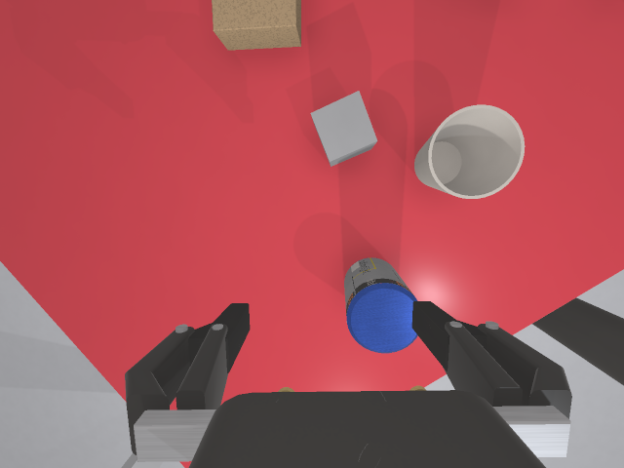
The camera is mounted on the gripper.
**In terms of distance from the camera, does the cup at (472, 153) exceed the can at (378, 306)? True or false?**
true

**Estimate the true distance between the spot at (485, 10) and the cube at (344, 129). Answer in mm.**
roughly 219 millimetres

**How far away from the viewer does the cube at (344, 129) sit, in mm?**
roughly 284 millimetres

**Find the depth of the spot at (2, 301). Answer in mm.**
roughly 1525 millimetres

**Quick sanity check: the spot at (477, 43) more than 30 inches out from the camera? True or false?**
false

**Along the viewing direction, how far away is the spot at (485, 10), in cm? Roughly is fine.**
roughly 30 centimetres

